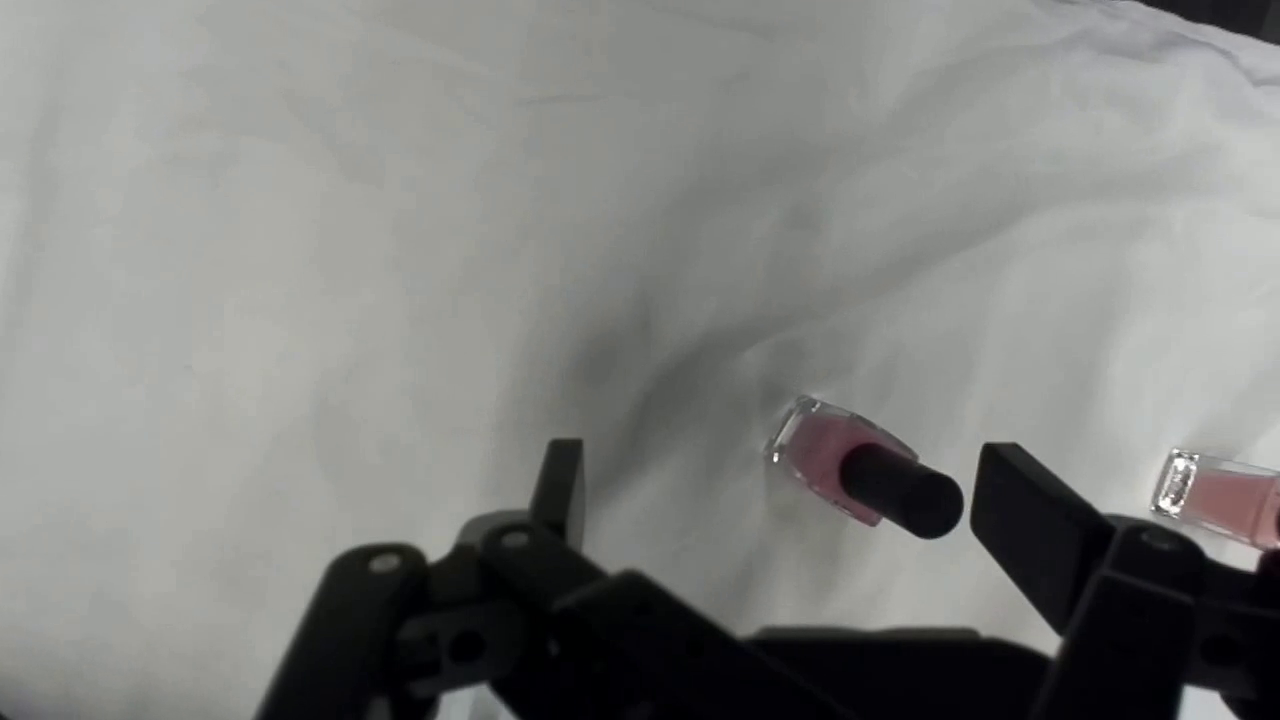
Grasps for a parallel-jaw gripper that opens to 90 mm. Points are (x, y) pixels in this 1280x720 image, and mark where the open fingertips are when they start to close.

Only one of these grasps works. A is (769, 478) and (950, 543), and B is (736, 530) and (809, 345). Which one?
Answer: A

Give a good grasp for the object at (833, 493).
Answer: [[864, 540], [878, 410]]

